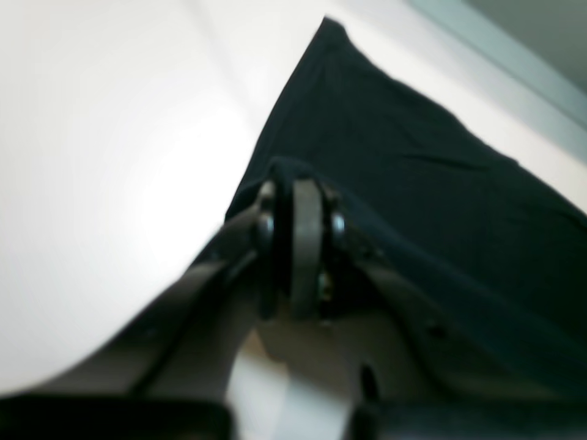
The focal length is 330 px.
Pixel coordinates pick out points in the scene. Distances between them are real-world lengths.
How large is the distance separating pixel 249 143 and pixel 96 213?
120mm

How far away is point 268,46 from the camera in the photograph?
11.59 inches

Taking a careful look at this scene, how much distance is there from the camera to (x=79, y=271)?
204 mm

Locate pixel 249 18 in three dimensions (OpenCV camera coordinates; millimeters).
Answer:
(-39, -180, 297)

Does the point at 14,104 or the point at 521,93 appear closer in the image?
the point at 14,104

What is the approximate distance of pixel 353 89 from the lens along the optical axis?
303 millimetres

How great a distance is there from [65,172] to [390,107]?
0.882 feet

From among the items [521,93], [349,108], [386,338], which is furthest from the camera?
[521,93]

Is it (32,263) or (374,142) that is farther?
(374,142)

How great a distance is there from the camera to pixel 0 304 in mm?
185

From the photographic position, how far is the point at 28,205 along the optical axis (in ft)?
0.658

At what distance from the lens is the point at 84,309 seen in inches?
7.89

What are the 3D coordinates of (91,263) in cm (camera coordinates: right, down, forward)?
(-12.7, 2.8, 20.7)

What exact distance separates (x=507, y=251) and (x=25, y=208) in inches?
15.49

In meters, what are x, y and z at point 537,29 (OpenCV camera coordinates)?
(0.322, -0.252, 0.438)

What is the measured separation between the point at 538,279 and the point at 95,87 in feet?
1.396

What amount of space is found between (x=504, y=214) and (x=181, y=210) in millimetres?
306

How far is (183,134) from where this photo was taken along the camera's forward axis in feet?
0.810

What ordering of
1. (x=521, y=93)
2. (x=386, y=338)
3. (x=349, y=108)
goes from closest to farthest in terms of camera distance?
(x=386, y=338), (x=349, y=108), (x=521, y=93)

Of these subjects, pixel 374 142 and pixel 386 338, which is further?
pixel 374 142

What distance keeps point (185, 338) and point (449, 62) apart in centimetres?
43.5

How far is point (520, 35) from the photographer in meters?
0.447

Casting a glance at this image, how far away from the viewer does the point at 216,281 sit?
7.7cm
